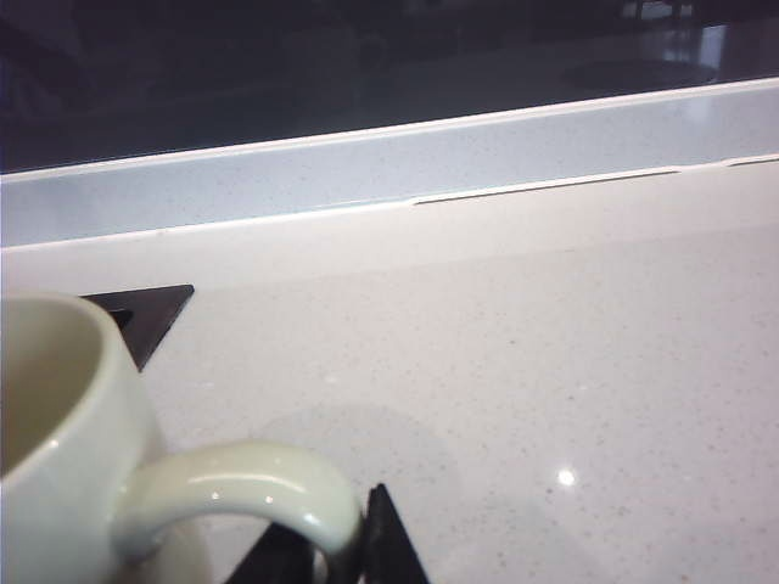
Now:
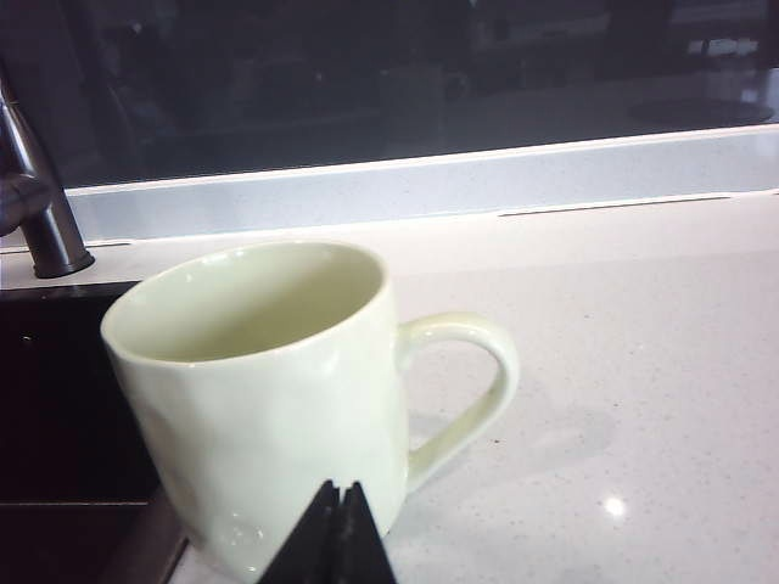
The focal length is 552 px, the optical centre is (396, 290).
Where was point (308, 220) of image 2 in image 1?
[184, 218]
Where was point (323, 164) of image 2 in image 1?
[197, 147]
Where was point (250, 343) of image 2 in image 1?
out of view
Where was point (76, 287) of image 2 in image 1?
out of view
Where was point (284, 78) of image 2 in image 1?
[135, 39]
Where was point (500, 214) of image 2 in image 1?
[416, 202]
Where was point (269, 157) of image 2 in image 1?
[128, 140]
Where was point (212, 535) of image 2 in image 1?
out of view
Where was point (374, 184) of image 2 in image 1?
[261, 170]
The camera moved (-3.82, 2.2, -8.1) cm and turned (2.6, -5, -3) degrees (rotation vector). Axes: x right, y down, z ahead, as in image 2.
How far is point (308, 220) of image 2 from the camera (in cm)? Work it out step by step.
In image 1: (184, 218)
Lens distortion: small
Corrected for the turn = (184, 218) rotated by (-2.6, 5, 3) degrees = (242, 236)
Parallax in x = 242 − 308 = -66 px
Pixels from centre = 242 − 396 = -154 px
Depth = (focal length × move right − pixels from centre × move ahead) ÷ parallax = (552 × (-3.82) − (-154) × (-8.1)) ÷ (-66) = (-2108.64 − 1247.4) ÷ (-66) = -3356.04 ÷ (-66) = 50.8 cm
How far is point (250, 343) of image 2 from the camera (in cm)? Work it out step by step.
In image 1: out of view, so can't triangulate
Depth by eye ≈ 21.4 cm
